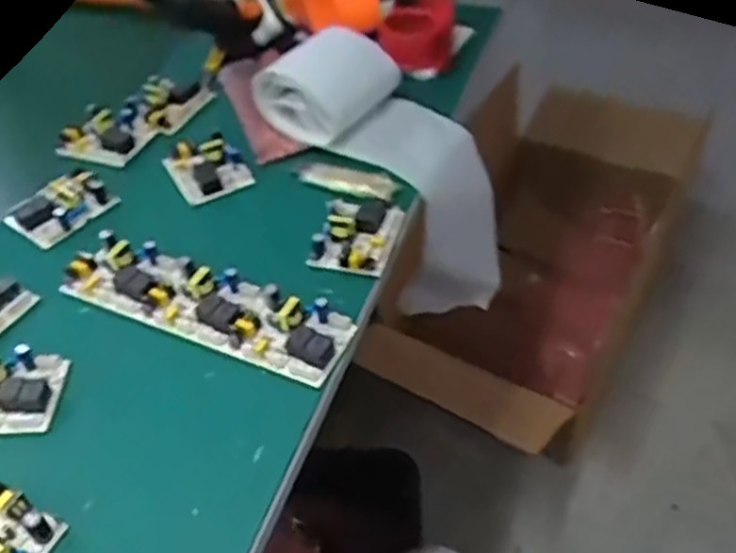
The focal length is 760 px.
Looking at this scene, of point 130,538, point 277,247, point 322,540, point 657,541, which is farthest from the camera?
point 657,541

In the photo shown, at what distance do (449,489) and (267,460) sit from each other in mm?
974

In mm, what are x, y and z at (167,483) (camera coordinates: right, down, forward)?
(-133, 138, 503)

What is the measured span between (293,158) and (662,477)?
933mm

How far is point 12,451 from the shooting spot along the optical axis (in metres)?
0.521

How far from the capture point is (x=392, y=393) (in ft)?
4.466

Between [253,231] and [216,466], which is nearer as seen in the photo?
[216,466]

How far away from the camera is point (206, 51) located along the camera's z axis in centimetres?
89.6

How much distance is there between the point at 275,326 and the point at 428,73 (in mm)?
456

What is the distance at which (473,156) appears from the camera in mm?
804

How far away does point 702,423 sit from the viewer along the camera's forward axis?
4.643 ft

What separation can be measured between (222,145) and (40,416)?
319 millimetres

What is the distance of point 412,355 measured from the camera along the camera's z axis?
1.308 meters

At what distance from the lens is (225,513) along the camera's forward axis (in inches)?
18.89

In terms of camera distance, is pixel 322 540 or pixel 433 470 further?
pixel 433 470

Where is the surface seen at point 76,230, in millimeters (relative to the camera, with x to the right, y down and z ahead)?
(-265, -42, 690)

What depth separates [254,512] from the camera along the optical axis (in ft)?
1.568

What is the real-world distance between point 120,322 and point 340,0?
1.473 ft

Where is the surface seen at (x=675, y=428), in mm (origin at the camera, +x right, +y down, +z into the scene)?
(555, 275, 1368)

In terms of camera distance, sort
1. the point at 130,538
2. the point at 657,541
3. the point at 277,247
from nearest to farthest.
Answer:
1. the point at 130,538
2. the point at 277,247
3. the point at 657,541

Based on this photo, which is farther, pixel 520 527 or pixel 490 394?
pixel 520 527

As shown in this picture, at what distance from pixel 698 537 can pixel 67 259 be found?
46.00 inches

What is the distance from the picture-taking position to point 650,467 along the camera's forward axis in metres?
1.329
